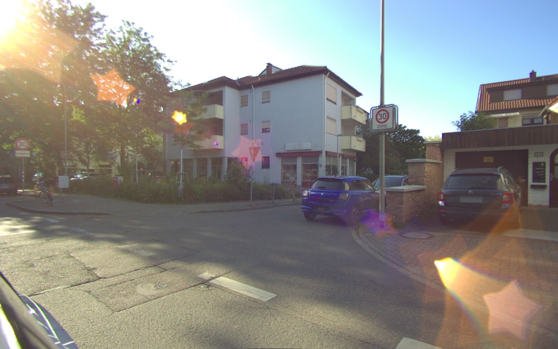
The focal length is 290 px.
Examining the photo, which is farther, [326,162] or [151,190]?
[326,162]

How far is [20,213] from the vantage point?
35.5 feet

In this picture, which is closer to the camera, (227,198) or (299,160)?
(227,198)

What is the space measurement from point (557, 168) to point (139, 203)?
16.2 metres

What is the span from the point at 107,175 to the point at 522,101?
36.9 metres

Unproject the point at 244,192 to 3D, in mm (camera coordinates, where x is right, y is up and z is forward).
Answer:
(-1604, -1007, 15413)

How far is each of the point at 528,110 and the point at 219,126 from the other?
2907cm

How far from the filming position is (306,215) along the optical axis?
376 inches

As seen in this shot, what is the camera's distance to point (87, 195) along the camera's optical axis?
690 inches

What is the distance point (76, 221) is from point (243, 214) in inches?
199

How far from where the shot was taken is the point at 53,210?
37.5 feet

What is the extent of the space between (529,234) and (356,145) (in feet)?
73.3

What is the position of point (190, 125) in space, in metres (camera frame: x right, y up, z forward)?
(-5.08, 2.82, 17.55)

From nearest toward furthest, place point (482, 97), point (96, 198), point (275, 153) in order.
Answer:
1. point (96, 198)
2. point (275, 153)
3. point (482, 97)

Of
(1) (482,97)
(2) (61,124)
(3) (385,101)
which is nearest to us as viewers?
(3) (385,101)

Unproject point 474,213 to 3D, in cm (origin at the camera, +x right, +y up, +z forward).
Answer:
(472, -92, 683)

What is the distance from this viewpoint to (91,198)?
15273mm

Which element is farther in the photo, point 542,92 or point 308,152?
point 542,92

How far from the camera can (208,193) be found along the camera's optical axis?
1432 centimetres

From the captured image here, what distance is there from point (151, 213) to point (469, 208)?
9818 millimetres

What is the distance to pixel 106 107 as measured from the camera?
2620cm

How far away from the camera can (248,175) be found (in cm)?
1615

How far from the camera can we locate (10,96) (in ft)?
68.4
